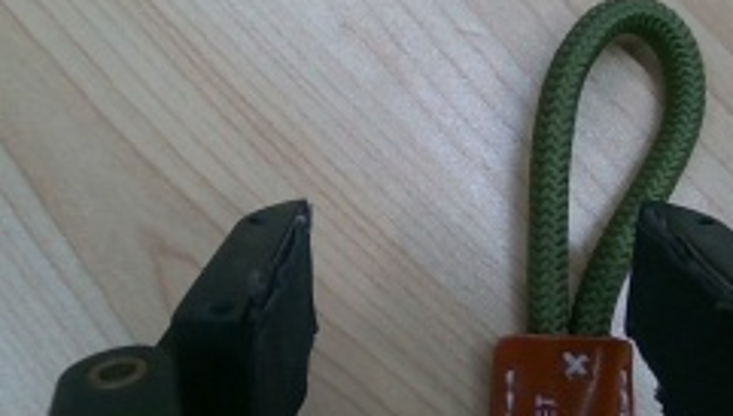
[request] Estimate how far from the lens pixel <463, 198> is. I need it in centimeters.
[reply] 12.6
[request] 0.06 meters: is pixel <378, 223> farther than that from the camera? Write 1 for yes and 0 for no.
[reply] 1
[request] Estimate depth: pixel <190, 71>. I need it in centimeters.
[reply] 13.4
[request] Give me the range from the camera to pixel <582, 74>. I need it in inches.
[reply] 4.7
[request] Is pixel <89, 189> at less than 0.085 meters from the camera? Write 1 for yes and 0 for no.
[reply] 0
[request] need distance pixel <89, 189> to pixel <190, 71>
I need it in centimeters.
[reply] 3.0
